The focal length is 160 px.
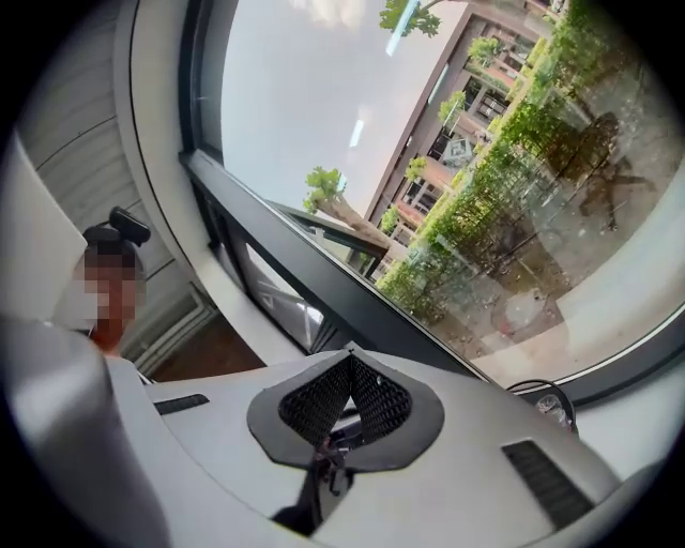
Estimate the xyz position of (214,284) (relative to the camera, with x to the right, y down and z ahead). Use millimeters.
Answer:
(-972, 79, 1025)

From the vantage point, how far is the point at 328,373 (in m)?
0.082

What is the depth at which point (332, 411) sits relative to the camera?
0.275 ft

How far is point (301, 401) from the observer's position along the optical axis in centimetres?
6.4

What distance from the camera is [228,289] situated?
41.17 inches

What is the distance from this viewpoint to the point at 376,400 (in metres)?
0.079

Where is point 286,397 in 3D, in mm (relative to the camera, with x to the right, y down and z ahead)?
(-25, 53, 57)

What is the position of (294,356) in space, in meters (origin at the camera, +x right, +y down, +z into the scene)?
(-0.322, 0.542, 0.963)

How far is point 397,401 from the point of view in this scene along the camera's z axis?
0.212 feet

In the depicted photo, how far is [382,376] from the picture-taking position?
7.6 cm

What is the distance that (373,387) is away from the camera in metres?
0.082

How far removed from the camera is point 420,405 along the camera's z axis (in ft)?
0.168
